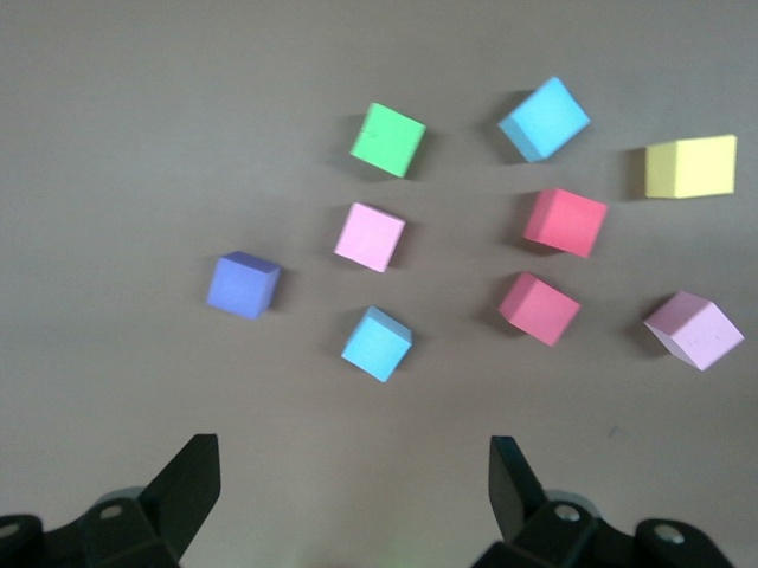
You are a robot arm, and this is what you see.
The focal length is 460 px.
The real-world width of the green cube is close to 6 cm.
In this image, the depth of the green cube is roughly 50 cm.
